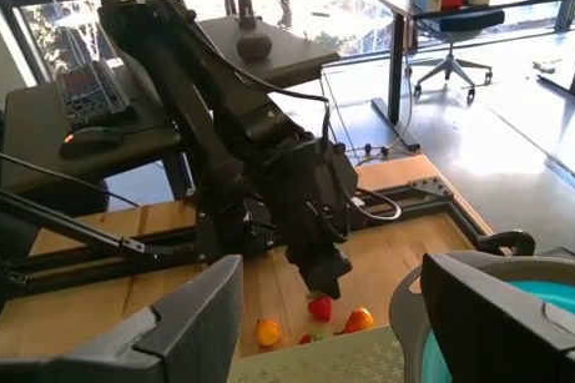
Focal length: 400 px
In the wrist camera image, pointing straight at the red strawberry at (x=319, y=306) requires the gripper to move down.
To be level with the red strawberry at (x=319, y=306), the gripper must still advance 355 mm.
